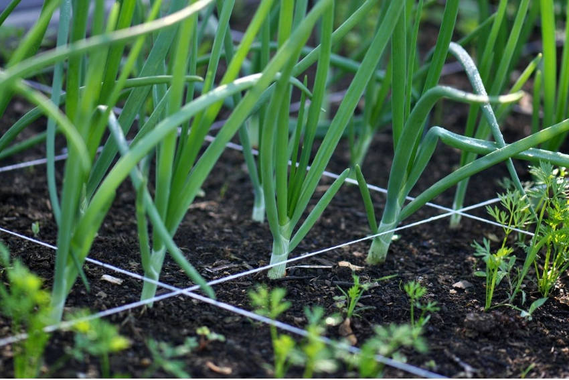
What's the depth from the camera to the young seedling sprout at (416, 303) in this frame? Approximately 106.2 cm.
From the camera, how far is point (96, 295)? Approximately 107.0 cm.
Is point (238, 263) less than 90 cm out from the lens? No.
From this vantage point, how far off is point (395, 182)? Approximately 116.1 cm.
